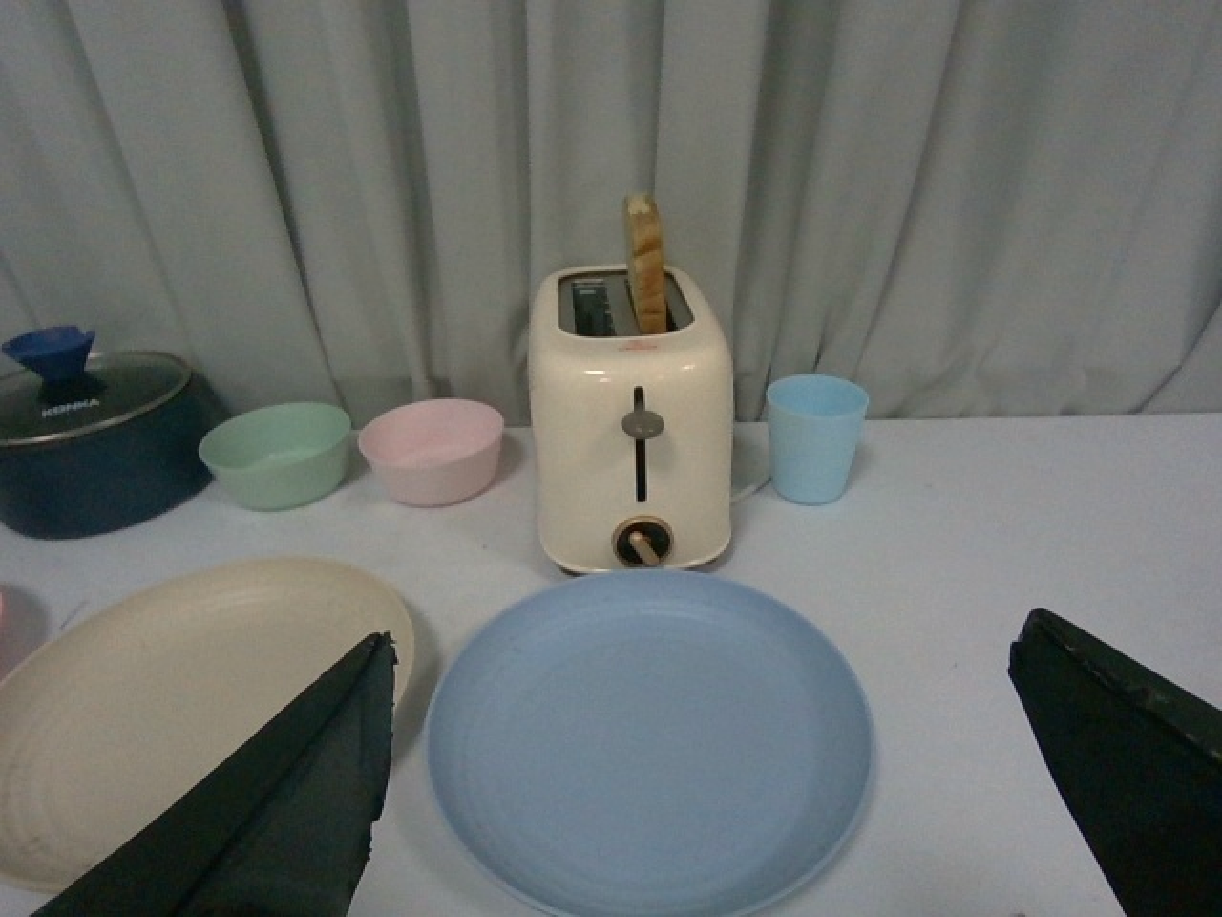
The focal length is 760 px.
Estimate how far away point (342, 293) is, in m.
0.618
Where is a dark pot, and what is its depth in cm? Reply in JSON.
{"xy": [100, 444], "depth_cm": 54.6}
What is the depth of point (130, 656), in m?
0.453
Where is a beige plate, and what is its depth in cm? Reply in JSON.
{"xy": [149, 692], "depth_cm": 43.0}
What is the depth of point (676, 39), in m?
0.514
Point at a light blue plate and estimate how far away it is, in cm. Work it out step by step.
Pixel: (652, 744)
Edge pixels: (428, 744), (871, 744)
Size in pixels = 871 - 428 = 443 px
Physical size ≈ 21.7 cm
Distance = focal length * physical size / size in pixels = 760 * 21.7 / 443 = 37.2 cm
